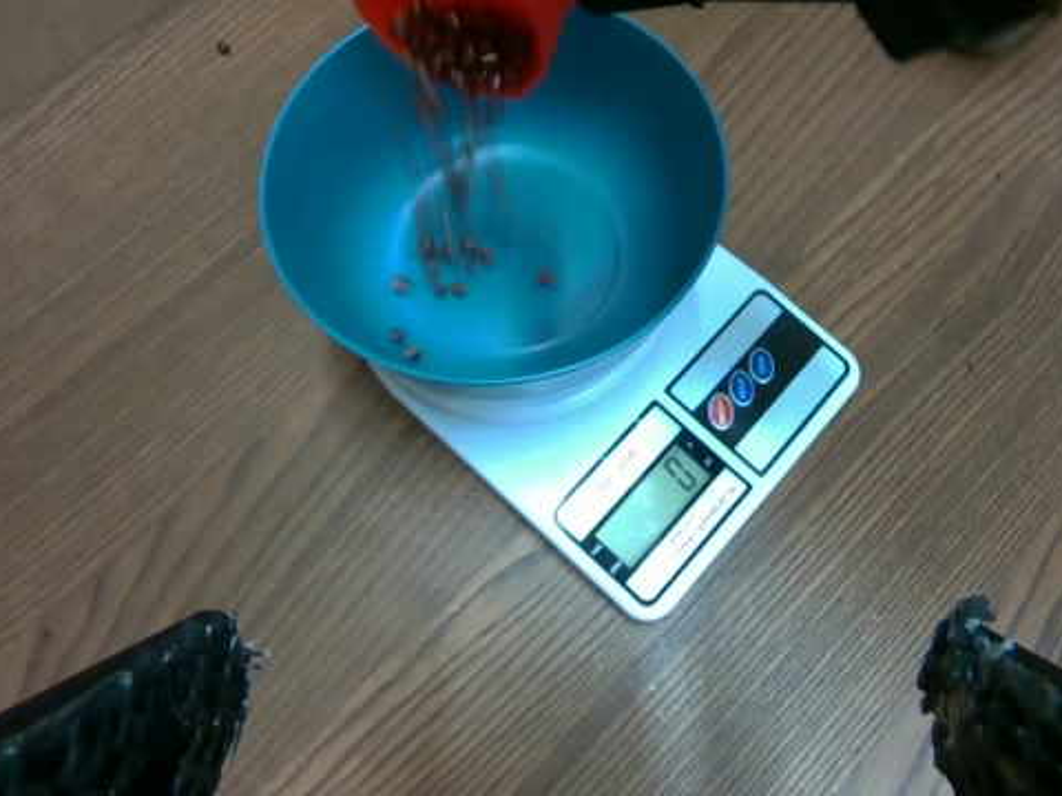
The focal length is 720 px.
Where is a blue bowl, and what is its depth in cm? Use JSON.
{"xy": [600, 180], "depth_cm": 32.3}
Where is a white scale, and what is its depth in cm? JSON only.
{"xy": [640, 449], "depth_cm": 30.5}
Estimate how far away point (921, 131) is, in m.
0.383
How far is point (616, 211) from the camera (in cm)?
32.0
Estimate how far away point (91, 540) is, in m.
0.316
